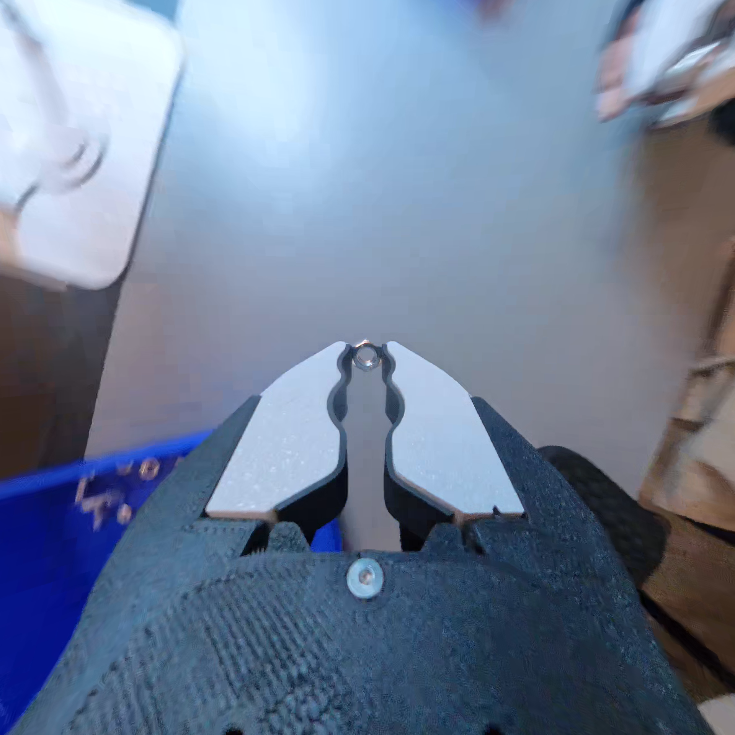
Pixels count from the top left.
Can you estimate how far pixel (680,417) is from the blue bin located at (59,537) in centimetres? Roughly is fine. Answer in JSON. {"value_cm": 65}
Can you estimate how far pixel (67,93) is from pixel (80,523) in centimetres? Roughly is fine. Answer in JSON. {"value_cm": 39}
Can you estimate how far pixel (88,583) is from pixel (420,350) in centimetres? Roughly is fine. Answer in JSON. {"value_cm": 42}
Can you estimate how far pixel (355,387) is from pixel (502,294) in centimetres? Roughly is fine. Answer in JSON. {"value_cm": 17}
what is distance of the blue bin located at (59,537) to the camera
(Unit: centimetres) Roughly is fine. Answer in JSON. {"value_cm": 31}
